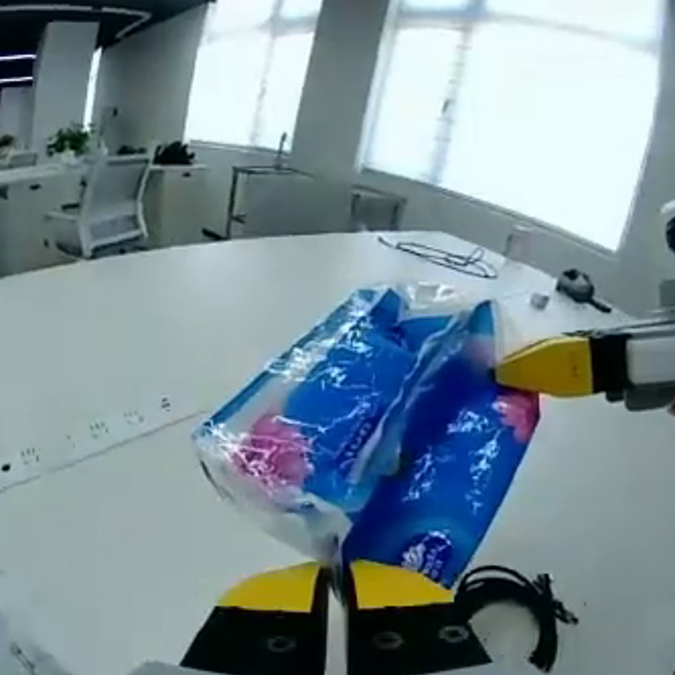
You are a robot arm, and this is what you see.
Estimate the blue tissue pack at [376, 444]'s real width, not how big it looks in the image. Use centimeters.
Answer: 10.2 cm
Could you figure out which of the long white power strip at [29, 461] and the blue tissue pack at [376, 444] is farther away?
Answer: the long white power strip
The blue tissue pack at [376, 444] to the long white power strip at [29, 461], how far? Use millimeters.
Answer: 376 mm
